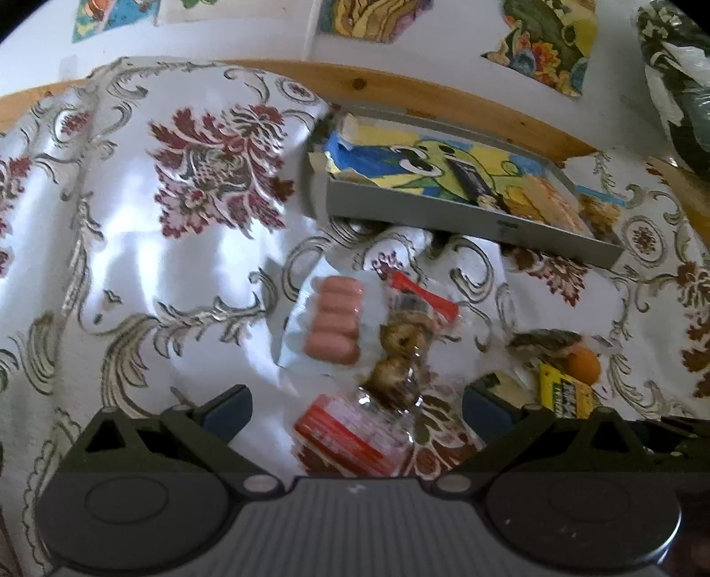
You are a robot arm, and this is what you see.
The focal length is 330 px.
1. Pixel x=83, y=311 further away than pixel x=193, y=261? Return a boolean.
False
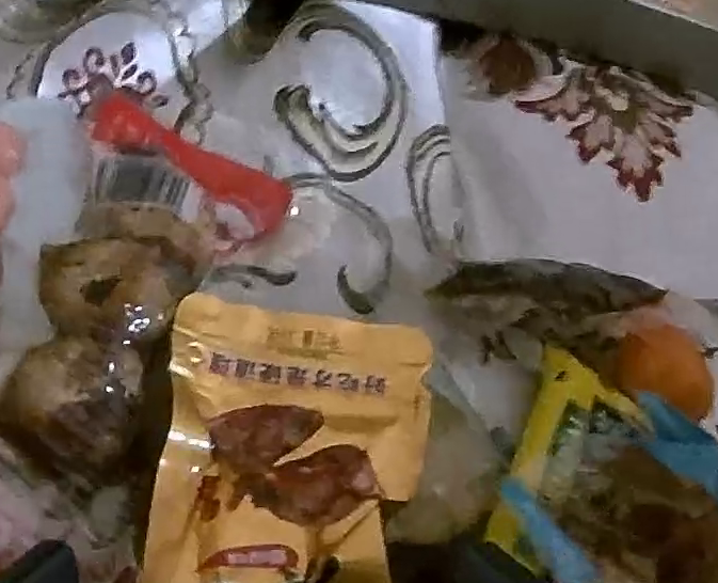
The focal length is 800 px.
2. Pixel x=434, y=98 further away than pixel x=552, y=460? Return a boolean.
True
